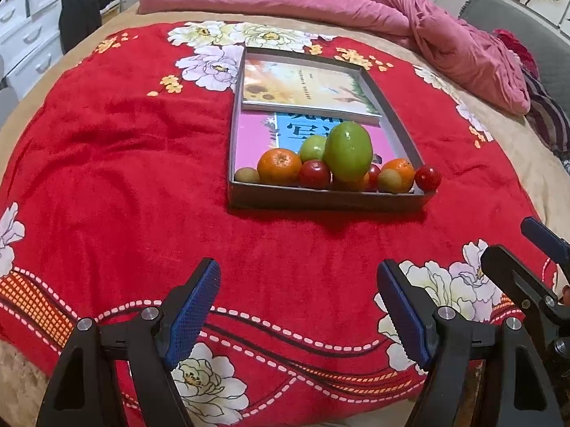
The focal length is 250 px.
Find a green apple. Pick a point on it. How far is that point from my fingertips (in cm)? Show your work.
Where the fingertips would meet: at (300, 261), depth ≈ 13.1 cm
Green apple: at (347, 149), depth ≈ 20.5 cm
Forward = object depth - fingertip depth = 20.5 - 13.1 = 7.4 cm
Right of the fingertips ≈ 3.9 cm
Down from the fingertips ≈ -7.3 cm
Total distance = √(forward² + right² + down²) = √(7.4² + 3.9² + (-7.3)²) = 11.1 cm
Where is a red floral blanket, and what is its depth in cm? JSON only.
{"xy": [110, 204], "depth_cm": 18.6}
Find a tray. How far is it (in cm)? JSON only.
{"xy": [244, 194], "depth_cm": 21.4}
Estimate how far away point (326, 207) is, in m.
0.245
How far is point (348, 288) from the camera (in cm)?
20.8
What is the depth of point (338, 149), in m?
0.206
